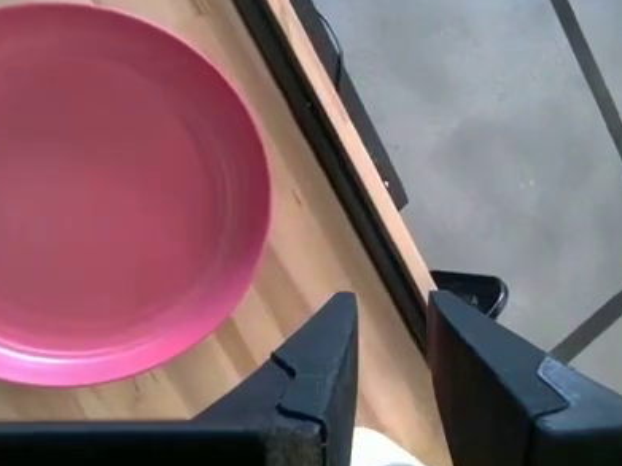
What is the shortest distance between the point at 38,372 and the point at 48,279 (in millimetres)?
63

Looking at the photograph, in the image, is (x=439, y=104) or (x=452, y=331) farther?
(x=439, y=104)

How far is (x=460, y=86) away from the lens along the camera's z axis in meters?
1.481

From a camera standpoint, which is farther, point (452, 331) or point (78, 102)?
point (78, 102)

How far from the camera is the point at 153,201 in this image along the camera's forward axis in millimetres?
386

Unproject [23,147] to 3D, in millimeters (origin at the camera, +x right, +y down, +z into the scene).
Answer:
(-195, -59, 362)

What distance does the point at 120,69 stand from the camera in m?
0.380

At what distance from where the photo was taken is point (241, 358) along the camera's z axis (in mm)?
408

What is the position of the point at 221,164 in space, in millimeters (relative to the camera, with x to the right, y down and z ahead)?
(-66, -52, 395)

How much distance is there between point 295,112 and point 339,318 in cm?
35.3

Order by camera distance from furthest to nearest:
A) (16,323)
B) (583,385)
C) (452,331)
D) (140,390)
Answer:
(140,390)
(16,323)
(452,331)
(583,385)

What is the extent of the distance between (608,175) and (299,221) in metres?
1.589

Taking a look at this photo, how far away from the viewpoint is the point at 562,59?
1604mm

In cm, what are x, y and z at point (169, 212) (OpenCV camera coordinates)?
(-10.4, -1.5, 38.9)

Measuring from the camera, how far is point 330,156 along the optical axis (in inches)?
16.59

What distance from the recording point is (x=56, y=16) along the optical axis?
35.0cm

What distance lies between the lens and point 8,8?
13.21 inches

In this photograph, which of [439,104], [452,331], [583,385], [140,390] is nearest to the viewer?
[583,385]

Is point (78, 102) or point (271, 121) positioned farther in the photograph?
point (271, 121)

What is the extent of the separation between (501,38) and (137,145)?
1453 millimetres

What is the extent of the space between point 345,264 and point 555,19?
1.571 metres

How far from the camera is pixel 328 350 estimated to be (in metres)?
0.076

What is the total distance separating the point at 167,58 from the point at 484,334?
0.352 m
